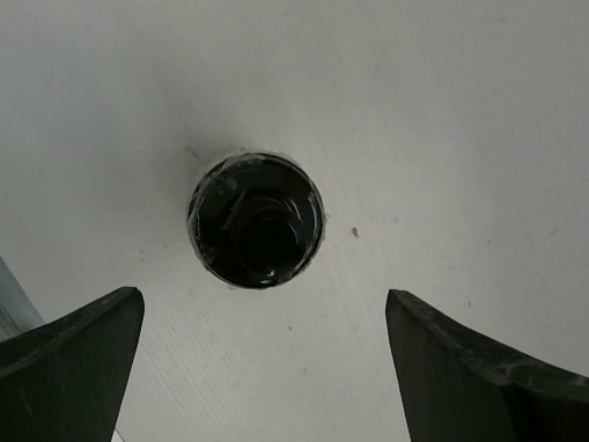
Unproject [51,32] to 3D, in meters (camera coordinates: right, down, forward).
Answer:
(-0.140, -0.108, 0.260)

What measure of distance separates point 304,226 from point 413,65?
0.176 meters

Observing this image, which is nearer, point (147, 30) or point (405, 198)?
point (147, 30)

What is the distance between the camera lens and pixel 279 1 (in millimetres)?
283

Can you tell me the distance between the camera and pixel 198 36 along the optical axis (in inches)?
10.88

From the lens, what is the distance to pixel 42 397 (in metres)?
0.084

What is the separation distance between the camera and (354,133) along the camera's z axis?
0.303 metres

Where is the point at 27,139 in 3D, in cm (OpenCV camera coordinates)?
(-15.8, -4.8, 26.5)

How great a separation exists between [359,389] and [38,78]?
0.293 meters

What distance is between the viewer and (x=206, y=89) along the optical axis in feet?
0.923

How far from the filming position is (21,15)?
0.841ft

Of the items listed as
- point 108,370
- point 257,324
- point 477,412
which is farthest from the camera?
point 257,324

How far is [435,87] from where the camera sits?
30.9 cm

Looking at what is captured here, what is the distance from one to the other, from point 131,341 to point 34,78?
0.200 meters

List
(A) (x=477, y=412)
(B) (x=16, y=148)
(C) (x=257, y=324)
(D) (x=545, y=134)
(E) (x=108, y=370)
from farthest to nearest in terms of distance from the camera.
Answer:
(D) (x=545, y=134) > (C) (x=257, y=324) > (B) (x=16, y=148) > (E) (x=108, y=370) > (A) (x=477, y=412)

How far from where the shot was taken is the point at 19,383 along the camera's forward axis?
3.01 inches

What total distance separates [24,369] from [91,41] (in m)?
0.239

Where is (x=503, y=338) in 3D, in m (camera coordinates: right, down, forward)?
(0.160, 0.090, 0.346)

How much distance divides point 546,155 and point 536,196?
2.9 centimetres

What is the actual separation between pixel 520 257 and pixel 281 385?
7.83 inches

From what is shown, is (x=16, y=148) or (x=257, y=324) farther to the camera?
(x=257, y=324)

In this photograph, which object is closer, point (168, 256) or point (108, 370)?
point (108, 370)

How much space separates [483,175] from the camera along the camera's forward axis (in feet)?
1.064
